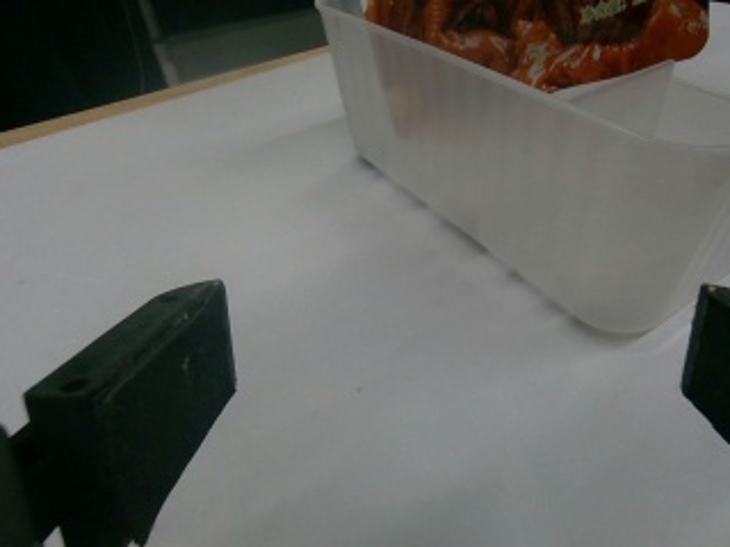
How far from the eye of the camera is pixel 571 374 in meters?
0.183

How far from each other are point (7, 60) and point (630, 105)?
1.693 metres

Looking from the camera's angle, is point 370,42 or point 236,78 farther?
point 236,78

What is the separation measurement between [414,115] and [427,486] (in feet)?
0.531

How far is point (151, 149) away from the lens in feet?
1.150

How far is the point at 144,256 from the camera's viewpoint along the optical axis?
0.262m

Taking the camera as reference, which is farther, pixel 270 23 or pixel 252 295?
pixel 270 23

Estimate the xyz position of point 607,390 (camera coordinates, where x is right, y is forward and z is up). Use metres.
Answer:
(0.090, 0.175, -0.044)

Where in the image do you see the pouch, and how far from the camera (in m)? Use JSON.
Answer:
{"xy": [530, 35], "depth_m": 0.237}

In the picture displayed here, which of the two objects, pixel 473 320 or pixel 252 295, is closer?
pixel 473 320

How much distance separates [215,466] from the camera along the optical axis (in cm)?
17.1

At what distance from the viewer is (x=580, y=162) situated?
156 millimetres

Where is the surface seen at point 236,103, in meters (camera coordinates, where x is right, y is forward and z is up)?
(-0.101, 0.398, 0.134)

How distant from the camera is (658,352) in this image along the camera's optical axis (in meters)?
0.186

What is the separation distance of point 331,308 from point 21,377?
0.416 feet

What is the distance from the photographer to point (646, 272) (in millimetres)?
160

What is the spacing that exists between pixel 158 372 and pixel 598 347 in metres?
0.170

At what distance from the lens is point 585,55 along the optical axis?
23.7cm
